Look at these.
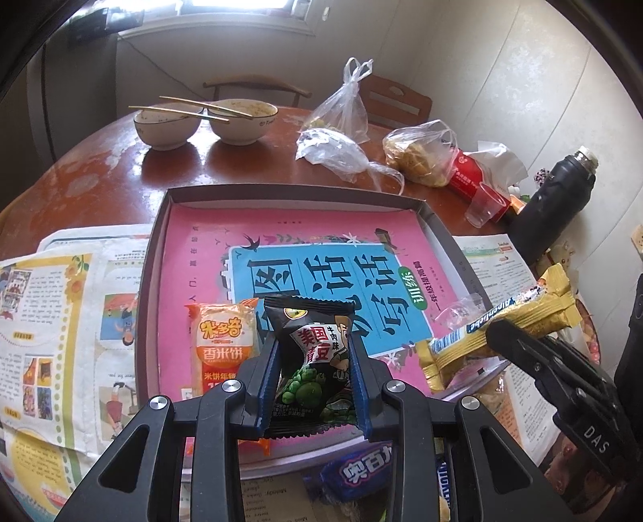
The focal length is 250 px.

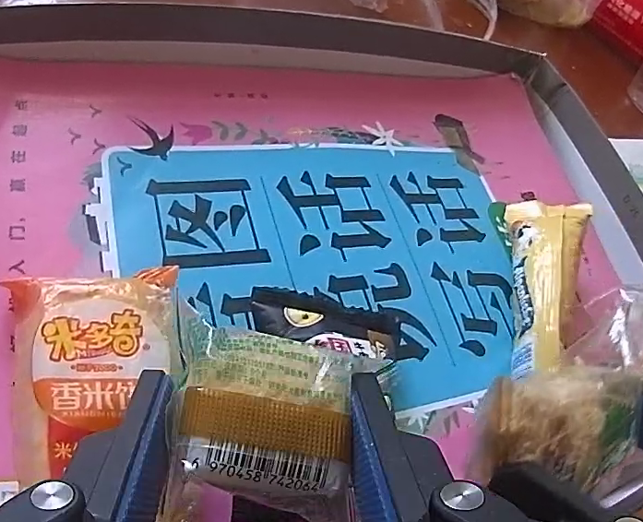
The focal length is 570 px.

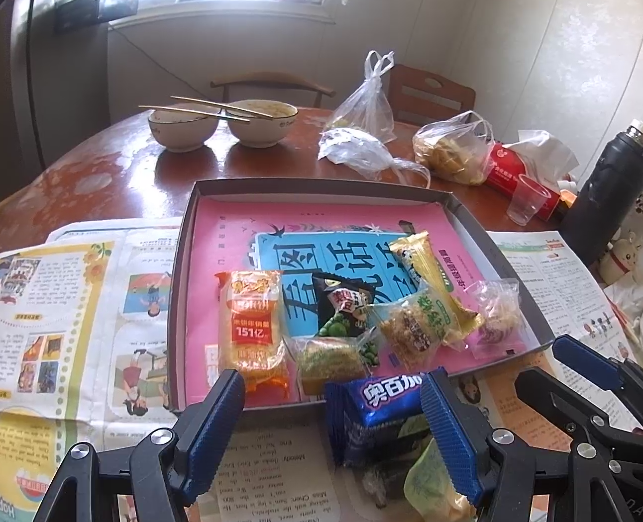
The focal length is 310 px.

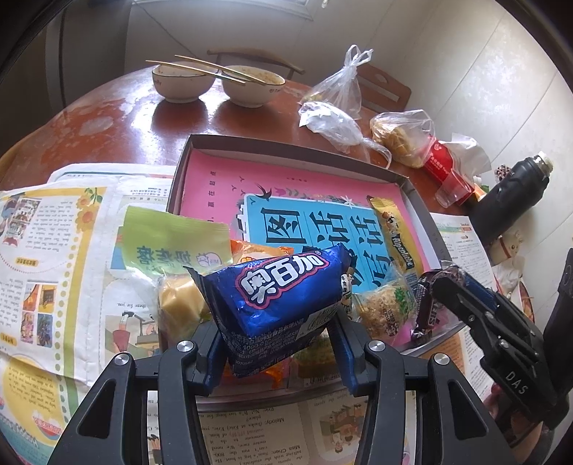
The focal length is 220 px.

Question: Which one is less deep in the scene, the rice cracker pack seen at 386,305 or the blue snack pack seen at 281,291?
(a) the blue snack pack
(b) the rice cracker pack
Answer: (a)

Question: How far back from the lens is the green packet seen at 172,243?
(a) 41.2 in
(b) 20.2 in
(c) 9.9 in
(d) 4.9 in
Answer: (d)

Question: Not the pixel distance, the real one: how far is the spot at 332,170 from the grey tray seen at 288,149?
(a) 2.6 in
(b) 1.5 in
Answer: (a)

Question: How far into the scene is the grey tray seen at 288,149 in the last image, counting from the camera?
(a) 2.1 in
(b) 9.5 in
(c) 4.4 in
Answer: (b)

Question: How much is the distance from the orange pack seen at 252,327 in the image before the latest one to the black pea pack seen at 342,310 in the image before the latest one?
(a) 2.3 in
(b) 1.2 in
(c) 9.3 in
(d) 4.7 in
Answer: (a)

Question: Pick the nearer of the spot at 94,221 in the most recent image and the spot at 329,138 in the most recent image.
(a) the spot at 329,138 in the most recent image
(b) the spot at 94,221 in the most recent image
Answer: (b)

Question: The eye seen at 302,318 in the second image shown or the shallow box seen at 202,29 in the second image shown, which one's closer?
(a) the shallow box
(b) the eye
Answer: (b)

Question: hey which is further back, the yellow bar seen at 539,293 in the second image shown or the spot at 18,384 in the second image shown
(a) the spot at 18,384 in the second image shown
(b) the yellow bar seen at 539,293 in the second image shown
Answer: (b)

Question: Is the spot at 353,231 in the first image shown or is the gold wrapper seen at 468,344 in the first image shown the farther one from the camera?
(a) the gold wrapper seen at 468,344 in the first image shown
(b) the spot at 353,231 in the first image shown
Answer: (b)

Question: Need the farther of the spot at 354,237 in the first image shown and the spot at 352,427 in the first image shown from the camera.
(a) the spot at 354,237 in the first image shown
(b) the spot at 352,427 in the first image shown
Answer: (a)

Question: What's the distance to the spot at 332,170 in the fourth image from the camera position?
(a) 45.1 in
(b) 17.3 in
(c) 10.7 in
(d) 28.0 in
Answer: (c)

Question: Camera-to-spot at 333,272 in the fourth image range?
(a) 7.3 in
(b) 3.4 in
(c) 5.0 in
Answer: (b)

